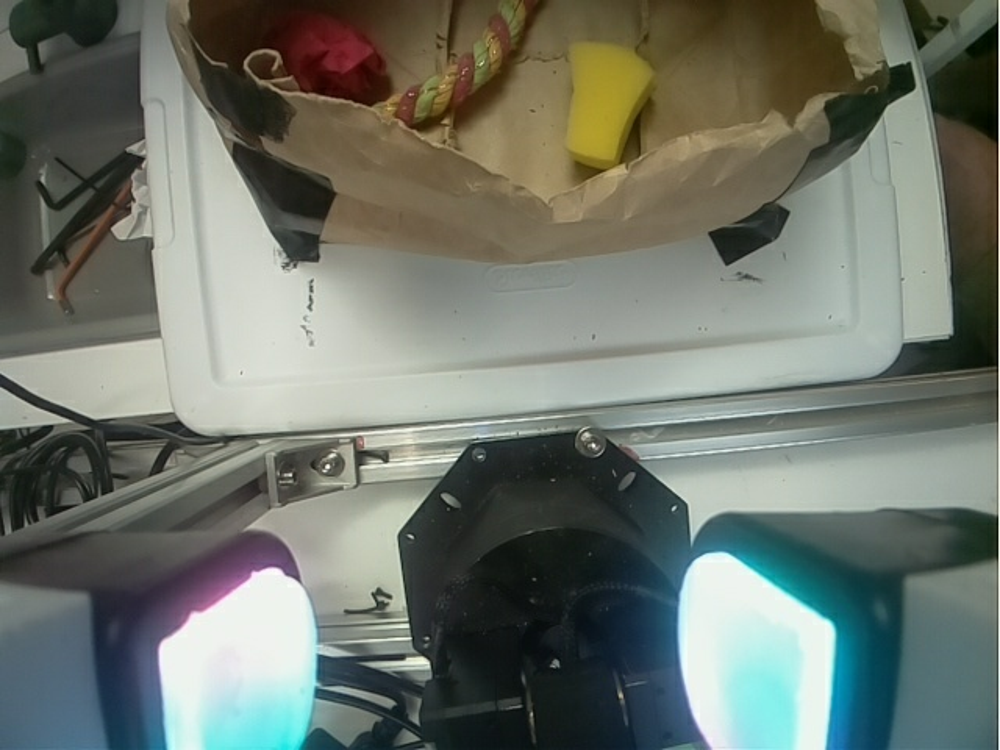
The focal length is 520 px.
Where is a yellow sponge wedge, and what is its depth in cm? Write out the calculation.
Location: (613, 78)
Opposite edges: (572, 105), (642, 107)
Apparent size = √((642 - 572)² + (107 - 105)²) = 70 px
Real size ≈ 3.5 cm
Depth = focal length · real size / apparent size = 520 · 3.5 / 70 = 26.0 cm
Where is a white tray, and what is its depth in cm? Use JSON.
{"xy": [369, 336], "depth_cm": 30.5}
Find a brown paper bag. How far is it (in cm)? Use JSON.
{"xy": [772, 86], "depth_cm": 26.4}
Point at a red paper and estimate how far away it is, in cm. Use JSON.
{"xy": [332, 58], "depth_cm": 23.5}
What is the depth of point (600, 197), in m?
0.155
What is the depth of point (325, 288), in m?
0.304
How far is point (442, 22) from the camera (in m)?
0.273
